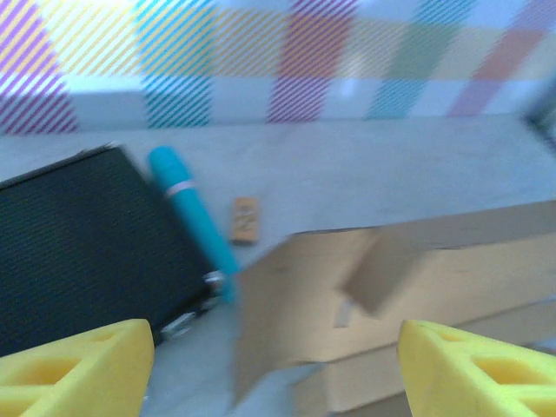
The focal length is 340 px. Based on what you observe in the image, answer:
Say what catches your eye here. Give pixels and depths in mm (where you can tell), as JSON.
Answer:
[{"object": "black case", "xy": [78, 252], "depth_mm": 291}, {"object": "small tan block", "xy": [246, 219], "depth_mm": 406}, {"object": "paper box", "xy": [417, 295]}, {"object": "teal pen", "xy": [194, 217], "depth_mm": 370}]

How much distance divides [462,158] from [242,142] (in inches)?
14.70

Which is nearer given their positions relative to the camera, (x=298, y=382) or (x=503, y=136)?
(x=298, y=382)

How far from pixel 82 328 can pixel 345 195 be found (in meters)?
0.346

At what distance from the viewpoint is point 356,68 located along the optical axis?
49.9cm

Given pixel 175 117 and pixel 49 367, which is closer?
pixel 49 367

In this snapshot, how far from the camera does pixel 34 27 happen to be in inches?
13.59

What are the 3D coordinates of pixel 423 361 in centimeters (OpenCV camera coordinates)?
(3.6, 3.6, 8.1)

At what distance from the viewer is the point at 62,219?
30.5 cm

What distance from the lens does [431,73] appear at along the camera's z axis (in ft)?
1.797

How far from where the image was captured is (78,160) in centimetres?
34.4

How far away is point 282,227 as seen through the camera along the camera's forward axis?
42.6 centimetres

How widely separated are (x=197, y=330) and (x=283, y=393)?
10.2 centimetres

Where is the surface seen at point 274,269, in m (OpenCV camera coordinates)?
(0.001, 0.036, 0.206)

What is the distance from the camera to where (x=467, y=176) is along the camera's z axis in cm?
55.0

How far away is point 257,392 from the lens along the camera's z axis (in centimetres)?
31.7

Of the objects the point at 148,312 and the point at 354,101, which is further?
the point at 354,101

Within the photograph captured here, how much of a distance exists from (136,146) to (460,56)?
51.0cm
